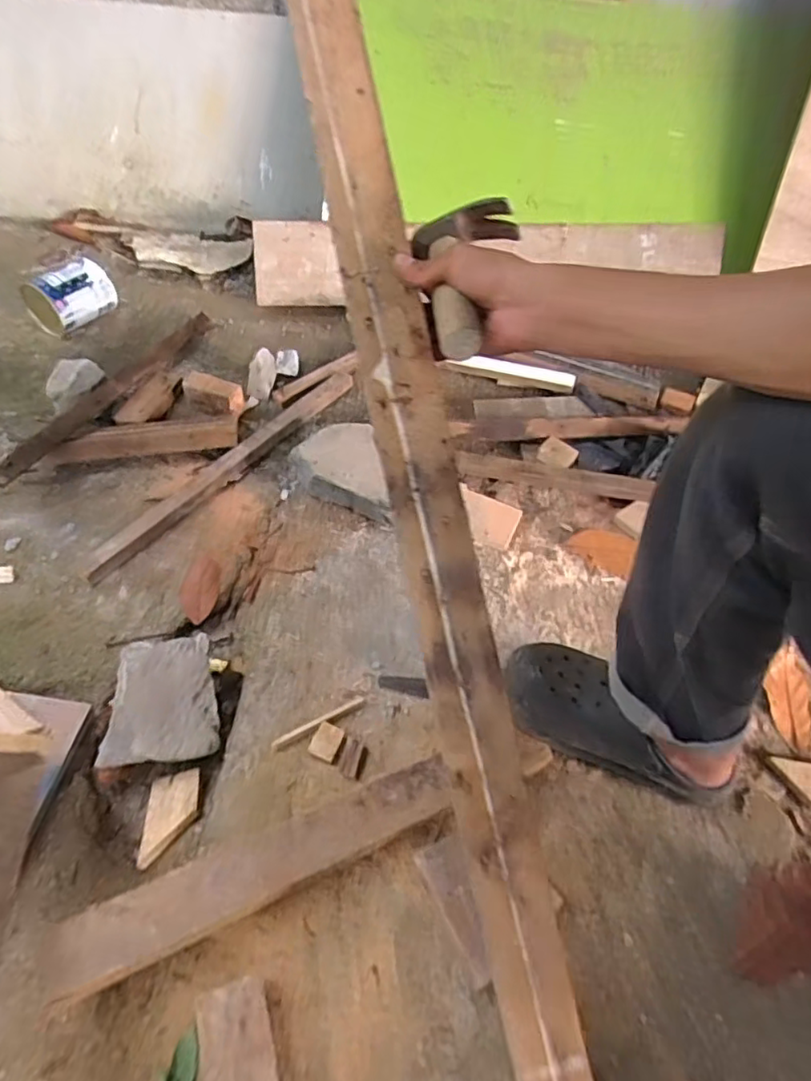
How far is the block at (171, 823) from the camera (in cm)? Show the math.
Edge pixels: (198, 768), (138, 871)
Actual size ≈ 13.1 cm
Apparent size = sqrt((198 - 138)^2 + (871 - 768)^2) = 119 px
Focal length ≈ 610 px
Distance from the camera = focal length * actual size / apparent size = 610 * 13.1 / 119 = 67.2 cm
